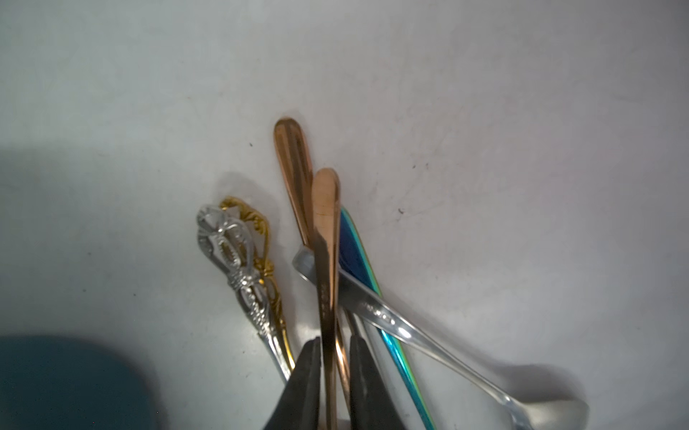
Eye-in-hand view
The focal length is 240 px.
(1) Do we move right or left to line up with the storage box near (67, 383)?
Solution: left
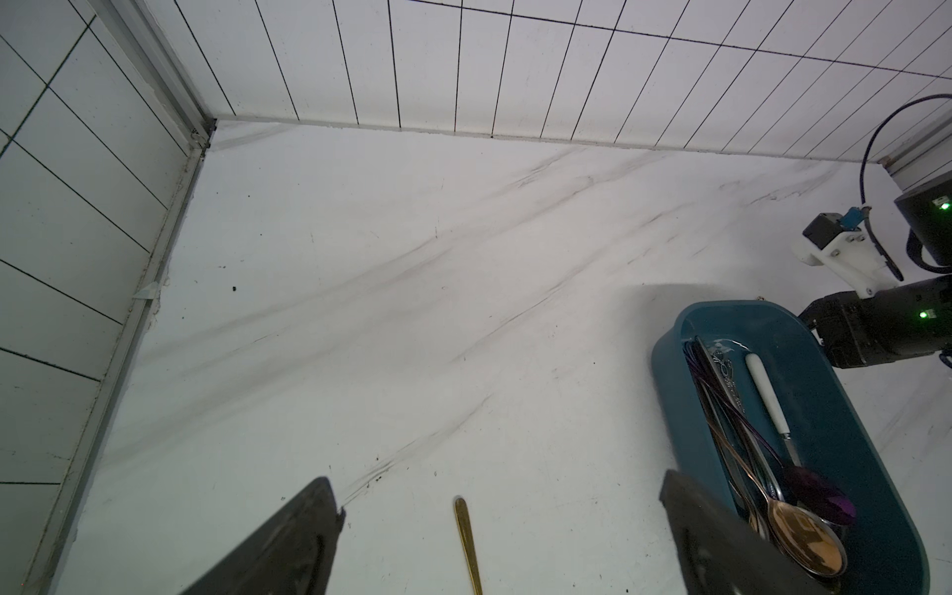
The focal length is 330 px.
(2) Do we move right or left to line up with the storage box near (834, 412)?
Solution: right
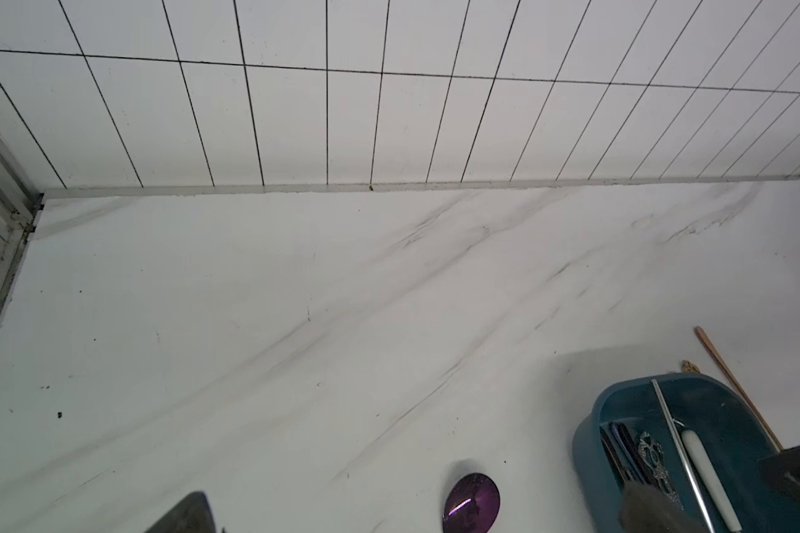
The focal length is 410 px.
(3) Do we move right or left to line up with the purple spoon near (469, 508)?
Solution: right
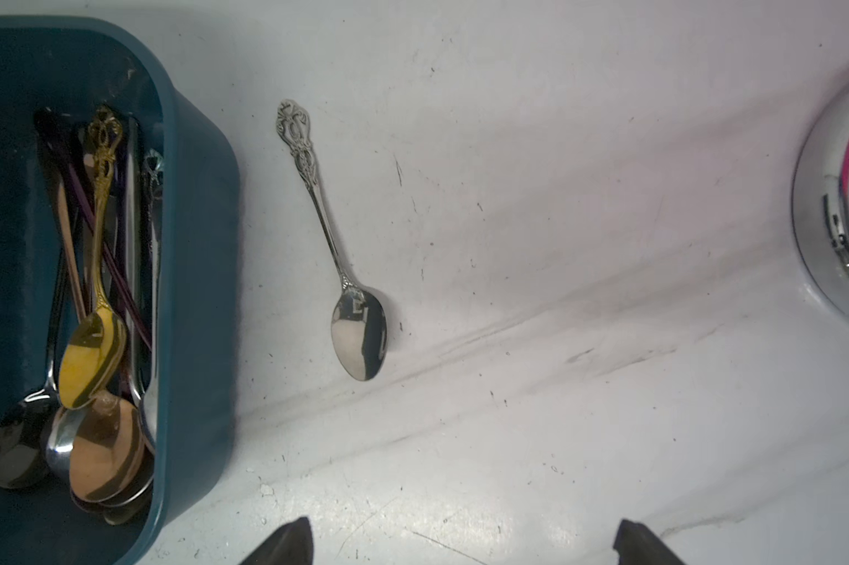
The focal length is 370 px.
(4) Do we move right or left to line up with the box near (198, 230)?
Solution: left
